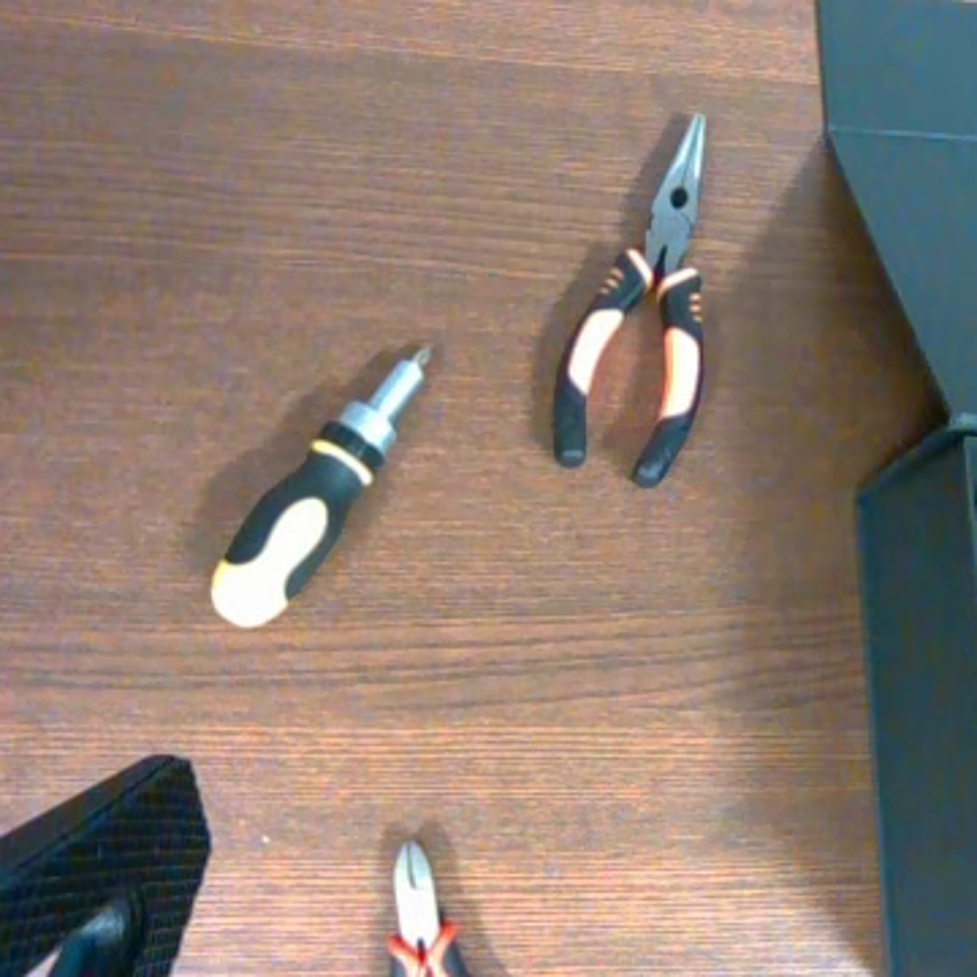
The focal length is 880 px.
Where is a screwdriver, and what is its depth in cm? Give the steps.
Position in the image: (289, 530)
Opposite edges: (225, 619), (428, 347)
Apparent size = √((428 - 225)² + (619 - 347)²) = 339 px
Physical size ≈ 12.0 cm
Depth = focal length · physical size / apparent size = 880 · 12.0 / 339 = 31.2 cm
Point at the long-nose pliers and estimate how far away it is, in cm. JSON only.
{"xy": [647, 272], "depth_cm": 34.7}
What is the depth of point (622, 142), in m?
0.378
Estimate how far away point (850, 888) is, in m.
0.313
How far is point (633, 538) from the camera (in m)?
0.335
